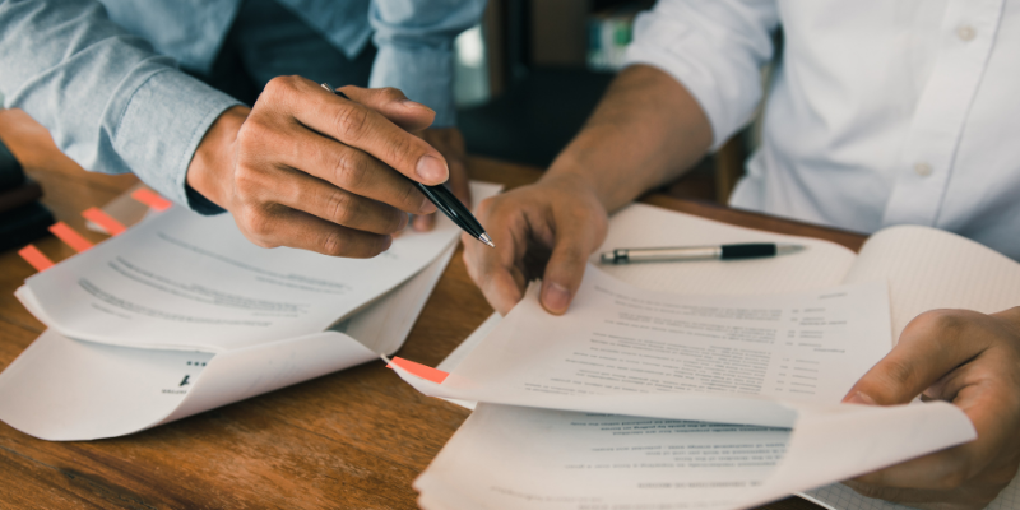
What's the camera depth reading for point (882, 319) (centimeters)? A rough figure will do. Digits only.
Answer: 36
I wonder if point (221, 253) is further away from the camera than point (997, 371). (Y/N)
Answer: Y
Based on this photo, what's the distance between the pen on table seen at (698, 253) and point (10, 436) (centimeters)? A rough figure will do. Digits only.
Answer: 40
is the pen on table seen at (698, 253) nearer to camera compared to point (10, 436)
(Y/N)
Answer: N
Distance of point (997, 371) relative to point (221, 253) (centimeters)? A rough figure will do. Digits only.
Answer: 44
